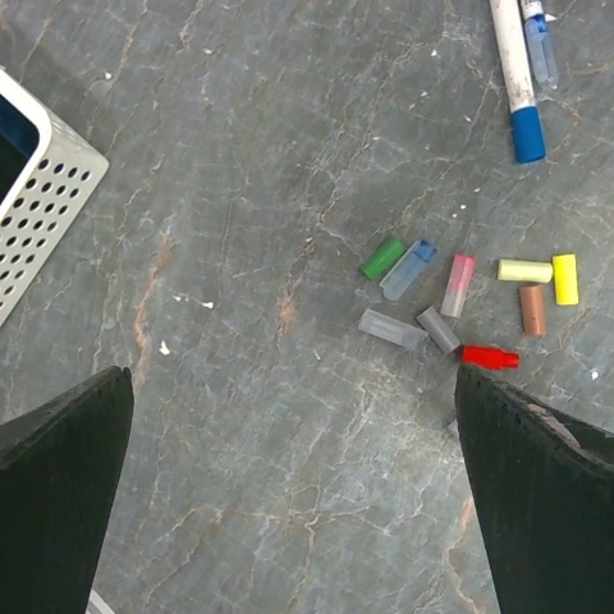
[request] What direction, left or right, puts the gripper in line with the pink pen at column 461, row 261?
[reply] Right, that's it.
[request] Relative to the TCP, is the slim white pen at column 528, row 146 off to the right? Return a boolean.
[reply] True
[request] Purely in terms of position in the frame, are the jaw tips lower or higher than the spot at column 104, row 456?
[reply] In the frame, the jaw tips appear higher than the spot at column 104, row 456.
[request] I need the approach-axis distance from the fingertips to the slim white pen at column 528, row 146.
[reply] Estimated 8.1in.
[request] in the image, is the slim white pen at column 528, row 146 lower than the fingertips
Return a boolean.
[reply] False.
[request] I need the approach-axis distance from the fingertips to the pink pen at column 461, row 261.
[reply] 6.4in ahead.
